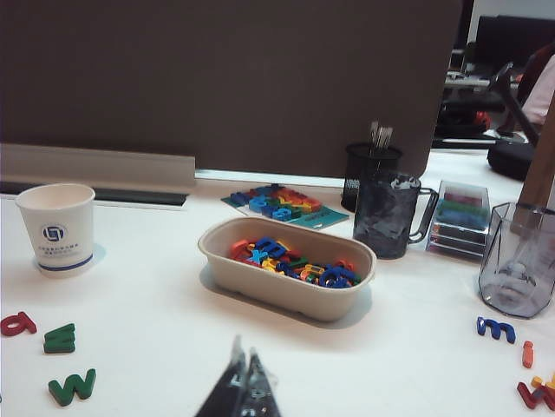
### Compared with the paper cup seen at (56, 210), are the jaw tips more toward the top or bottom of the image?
bottom

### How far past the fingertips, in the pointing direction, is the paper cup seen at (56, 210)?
27 cm

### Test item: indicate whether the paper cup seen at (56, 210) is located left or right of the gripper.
left

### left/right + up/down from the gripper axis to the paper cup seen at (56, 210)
left 22 cm; down 13 cm

